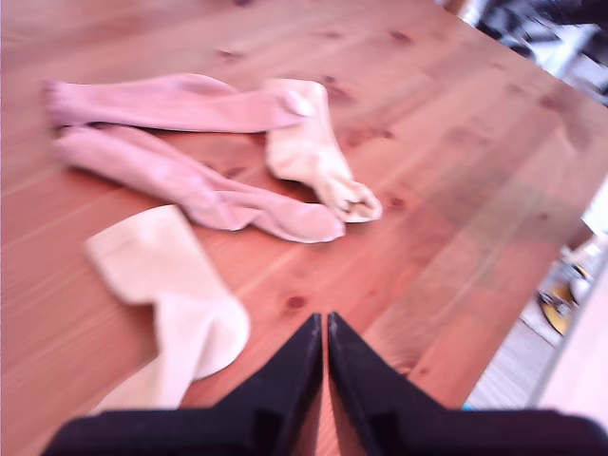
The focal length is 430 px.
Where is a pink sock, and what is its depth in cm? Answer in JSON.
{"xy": [127, 156], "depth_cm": 35.9}
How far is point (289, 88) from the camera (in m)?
0.483
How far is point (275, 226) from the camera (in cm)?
36.2
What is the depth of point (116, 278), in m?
0.309
